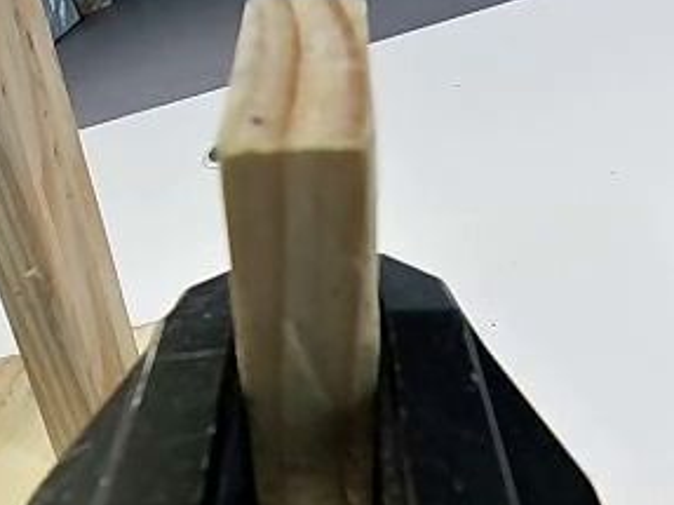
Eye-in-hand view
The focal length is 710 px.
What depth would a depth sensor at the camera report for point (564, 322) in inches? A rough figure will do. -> 9 in
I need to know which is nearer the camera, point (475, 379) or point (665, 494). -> point (475, 379)
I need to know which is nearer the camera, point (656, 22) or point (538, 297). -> point (538, 297)
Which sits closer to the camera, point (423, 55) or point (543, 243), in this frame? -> point (543, 243)
